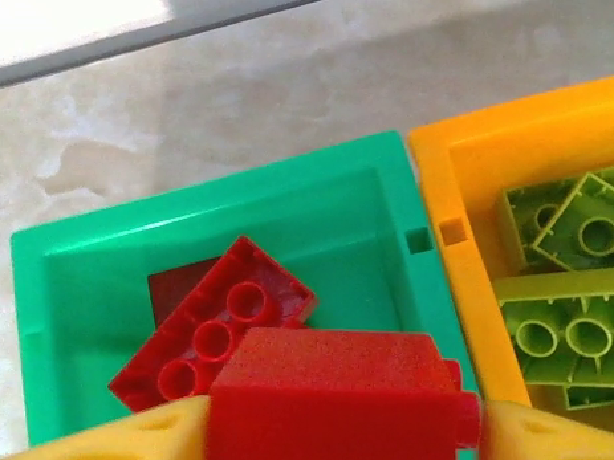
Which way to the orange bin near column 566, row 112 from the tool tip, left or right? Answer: Right
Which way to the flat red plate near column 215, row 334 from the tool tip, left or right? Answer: Left
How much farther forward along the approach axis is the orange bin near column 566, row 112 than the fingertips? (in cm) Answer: Approximately 8.6 cm
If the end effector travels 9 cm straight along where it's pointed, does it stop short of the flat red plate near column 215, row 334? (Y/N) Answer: N
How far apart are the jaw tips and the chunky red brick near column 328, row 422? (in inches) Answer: Approximately 0.7 in
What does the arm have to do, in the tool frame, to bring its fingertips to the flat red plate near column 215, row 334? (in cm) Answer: 4.3 cm left; 3.0 cm down; 6.6 cm forward
